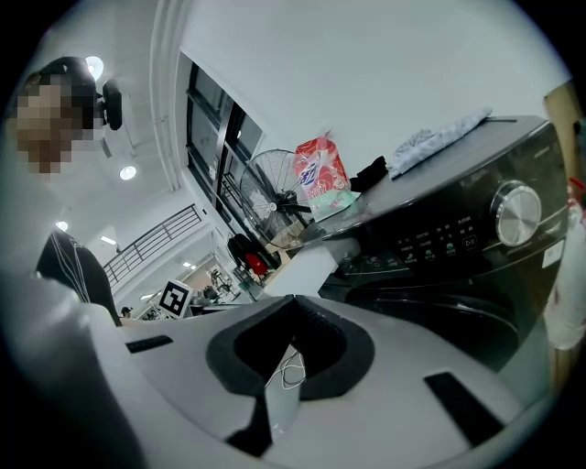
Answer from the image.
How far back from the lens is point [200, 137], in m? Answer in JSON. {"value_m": 2.63}
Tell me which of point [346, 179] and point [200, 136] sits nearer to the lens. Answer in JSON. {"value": "point [346, 179]"}
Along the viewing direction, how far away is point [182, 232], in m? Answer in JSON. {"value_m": 4.21}
